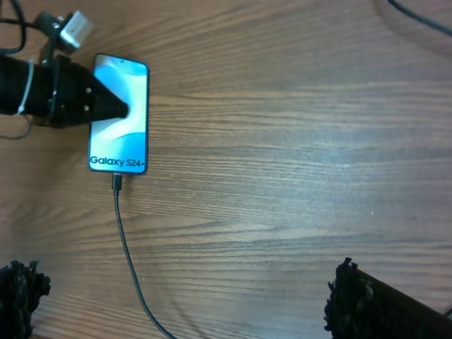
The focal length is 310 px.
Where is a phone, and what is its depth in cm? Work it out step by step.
Location: (118, 147)
Edges: (117, 173), (123, 58)
Size in the image = √((123 − 117)² + (173 − 58)²) = 115 px
True size ≈ 15.8 cm
Depth = focal length × true size / size in the image = 310 × 15.8 / 115 = 42.6 cm
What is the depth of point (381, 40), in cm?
33.5
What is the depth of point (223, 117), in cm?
38.5
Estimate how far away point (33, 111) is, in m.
0.32
